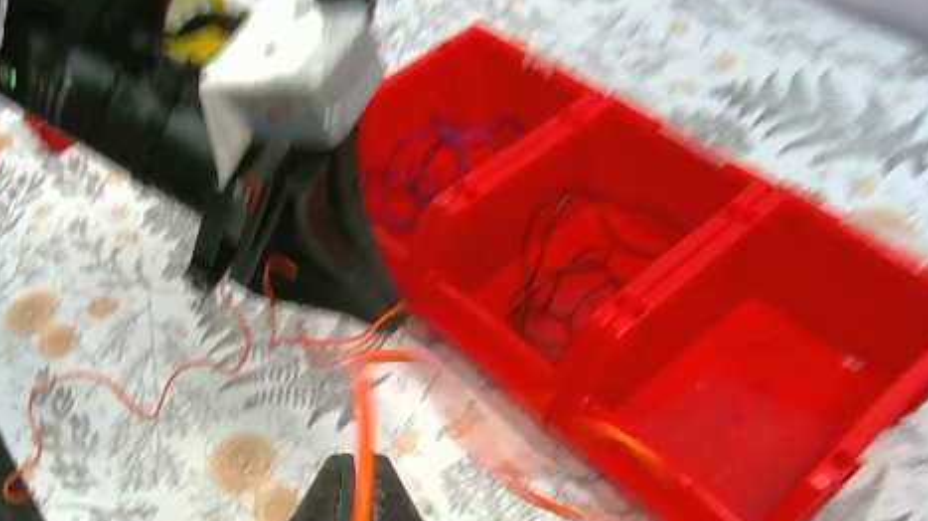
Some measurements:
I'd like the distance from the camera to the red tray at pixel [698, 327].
~44.9 cm
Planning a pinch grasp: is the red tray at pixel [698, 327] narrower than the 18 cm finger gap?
no
